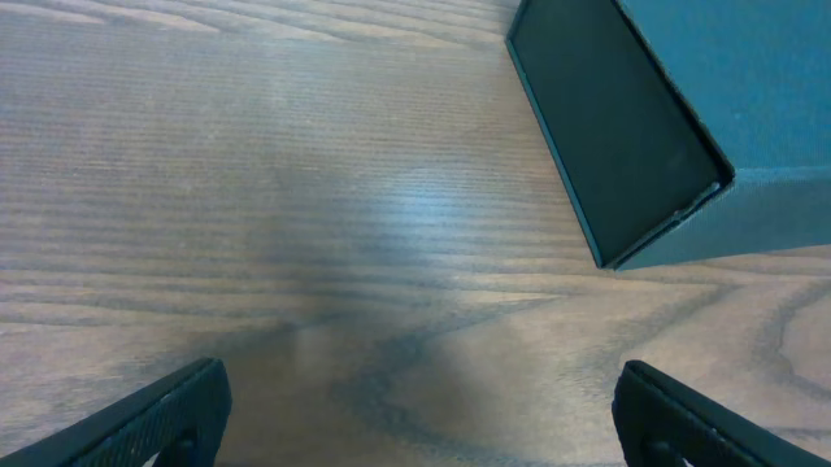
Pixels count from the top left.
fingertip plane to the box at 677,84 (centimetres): 11
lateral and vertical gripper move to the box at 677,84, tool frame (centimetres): 10 to the right / 5 up
